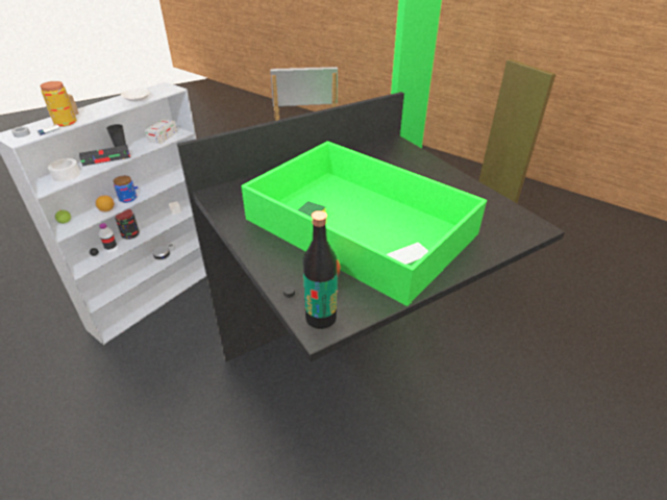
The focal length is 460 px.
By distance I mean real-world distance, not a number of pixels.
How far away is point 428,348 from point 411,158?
37.32 inches

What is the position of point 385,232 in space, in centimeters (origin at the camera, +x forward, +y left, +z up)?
(139.8, -15.7, 5.2)

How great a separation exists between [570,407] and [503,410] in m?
0.291

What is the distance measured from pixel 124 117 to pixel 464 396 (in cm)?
193.1

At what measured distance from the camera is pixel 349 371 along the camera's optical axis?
211.1cm

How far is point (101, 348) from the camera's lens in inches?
86.88

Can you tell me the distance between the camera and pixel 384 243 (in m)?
1.357

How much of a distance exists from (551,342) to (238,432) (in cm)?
153.3

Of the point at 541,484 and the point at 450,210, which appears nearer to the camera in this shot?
the point at 450,210

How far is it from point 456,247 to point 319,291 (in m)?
0.472

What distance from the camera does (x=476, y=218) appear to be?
1.323 m

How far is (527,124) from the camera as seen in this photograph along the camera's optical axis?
8.519 ft

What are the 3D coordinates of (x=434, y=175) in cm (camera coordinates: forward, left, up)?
(168.3, -36.8, 27.2)

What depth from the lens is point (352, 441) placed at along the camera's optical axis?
1.846 meters

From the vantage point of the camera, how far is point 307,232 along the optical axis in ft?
4.201

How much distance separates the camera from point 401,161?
5.787 ft

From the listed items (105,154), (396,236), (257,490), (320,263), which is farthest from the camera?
(105,154)

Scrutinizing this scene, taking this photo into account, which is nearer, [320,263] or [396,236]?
[320,263]

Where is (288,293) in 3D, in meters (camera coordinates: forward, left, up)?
(1.172, 0.115, -0.110)

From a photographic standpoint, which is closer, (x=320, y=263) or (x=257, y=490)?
(x=320, y=263)

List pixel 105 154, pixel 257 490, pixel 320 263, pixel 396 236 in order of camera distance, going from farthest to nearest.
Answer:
pixel 105 154 > pixel 257 490 > pixel 396 236 > pixel 320 263

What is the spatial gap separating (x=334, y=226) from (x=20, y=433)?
1.572m

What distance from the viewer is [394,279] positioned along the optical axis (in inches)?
44.96
